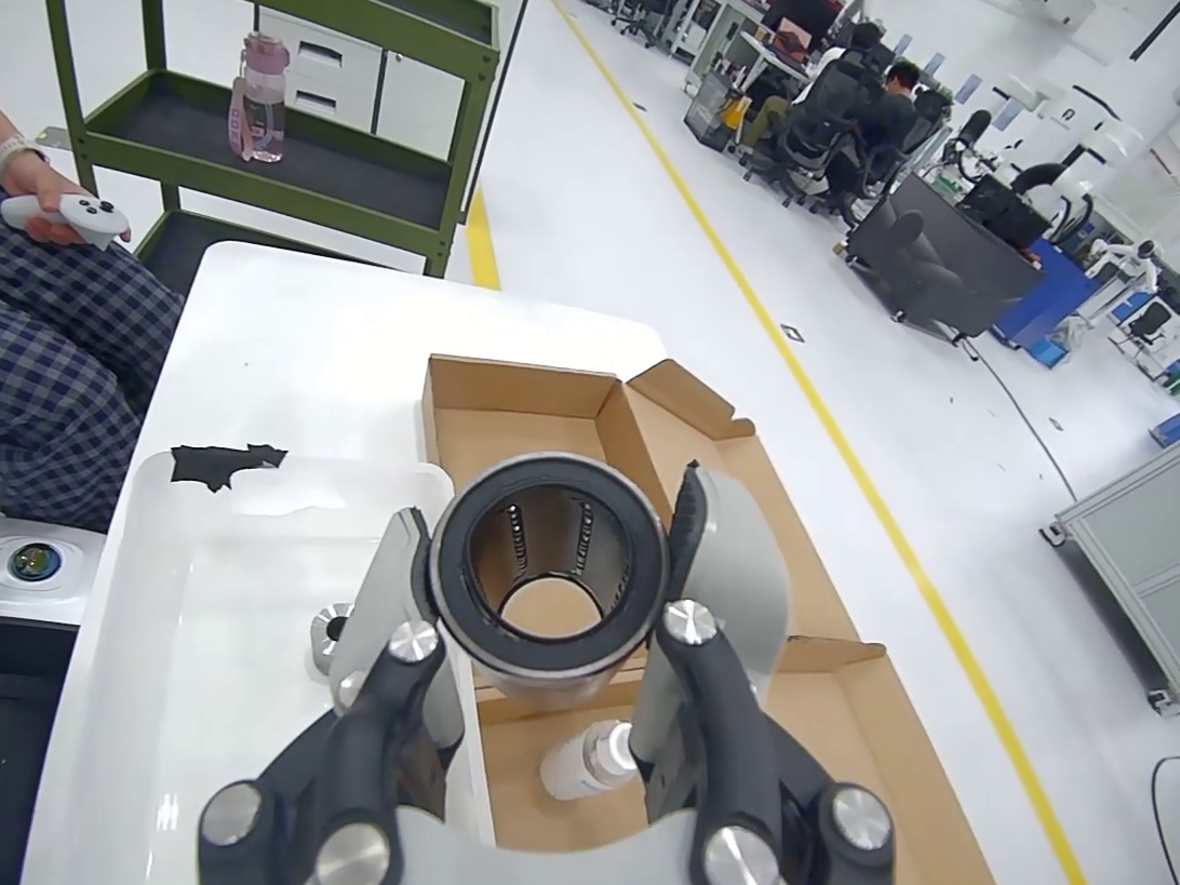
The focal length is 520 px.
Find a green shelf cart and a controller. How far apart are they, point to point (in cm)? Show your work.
Green shelf cart: pixel (372, 176), depth ~ 109.5 cm
Controller: pixel (68, 218), depth ~ 53.3 cm
Offset across the image ~ 41.7 cm
Depth offset = 109.5 - 53.3 = 56.2 cm
Total distance = sqrt(offset across the image**2 + depth offset**2) = sqrt(41.7**2 + 56.2**2) = 70.0 cm
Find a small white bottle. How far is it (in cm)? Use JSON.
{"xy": [582, 763], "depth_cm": 31.8}
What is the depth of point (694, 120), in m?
3.770
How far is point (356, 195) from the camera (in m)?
1.036
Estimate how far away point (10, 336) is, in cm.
48.9
